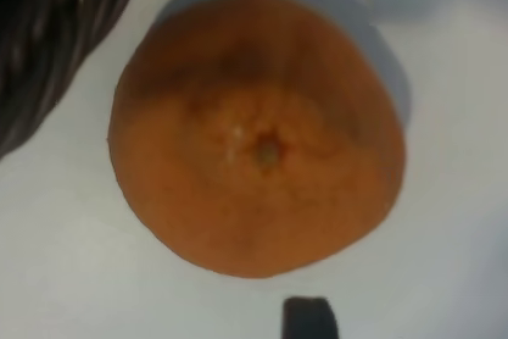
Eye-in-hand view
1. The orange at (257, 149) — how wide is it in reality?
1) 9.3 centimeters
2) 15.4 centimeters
1
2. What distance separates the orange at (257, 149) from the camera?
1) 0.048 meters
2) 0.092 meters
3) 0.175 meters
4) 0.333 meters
3
